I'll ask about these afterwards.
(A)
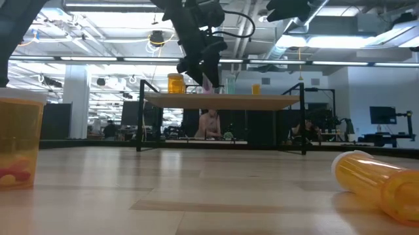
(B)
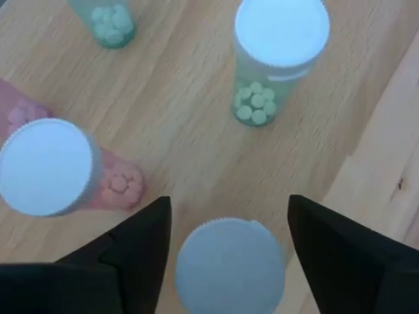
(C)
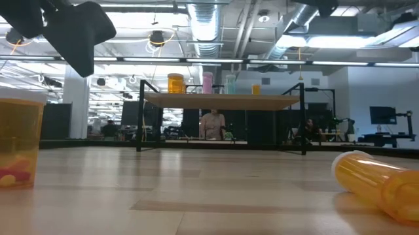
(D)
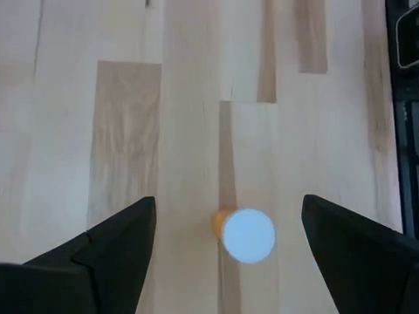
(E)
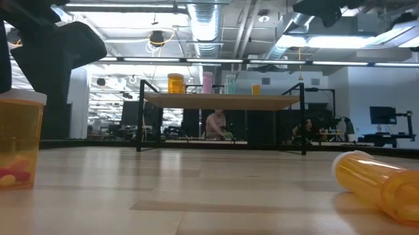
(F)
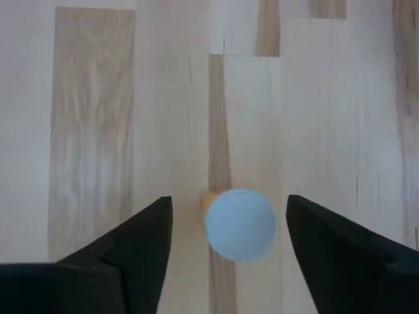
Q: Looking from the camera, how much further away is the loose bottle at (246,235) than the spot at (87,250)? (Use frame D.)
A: By about 76 millimetres.
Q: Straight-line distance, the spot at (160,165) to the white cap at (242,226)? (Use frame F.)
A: roughly 74 millimetres
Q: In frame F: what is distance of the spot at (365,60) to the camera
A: About 179 millimetres.
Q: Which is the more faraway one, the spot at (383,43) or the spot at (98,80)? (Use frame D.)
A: The farther one is the spot at (383,43).
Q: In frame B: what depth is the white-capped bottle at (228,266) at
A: I'd estimate 66 millimetres.
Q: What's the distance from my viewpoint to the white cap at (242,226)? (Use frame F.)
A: Estimated at 104 millimetres.
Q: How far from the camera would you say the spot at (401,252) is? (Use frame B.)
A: Its depth is about 63 millimetres.
